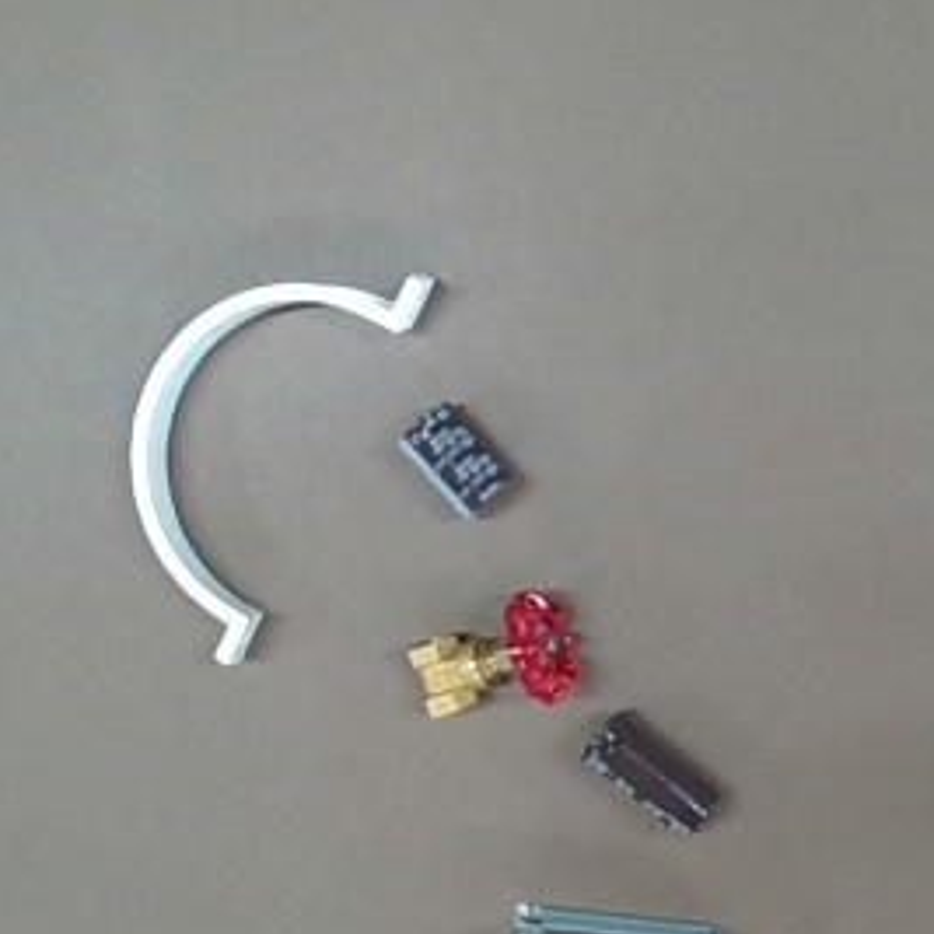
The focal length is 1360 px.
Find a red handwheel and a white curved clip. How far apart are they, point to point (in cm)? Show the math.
Red handwheel: pixel (543, 645), depth: about 59.8 cm
White curved clip: pixel (393, 313), depth: about 60.0 cm
Gap across the image: about 16.1 cm
Depth gap = 60.0 - 59.8 = 0.2 cm
Distance = sqrt(gap across the image^2 + depth gap^2) = sqrt(16.1^2 + 0.2^2) = 16.1 cm
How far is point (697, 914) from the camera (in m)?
0.66
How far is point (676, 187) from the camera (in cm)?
60.4
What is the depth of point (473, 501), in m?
0.61
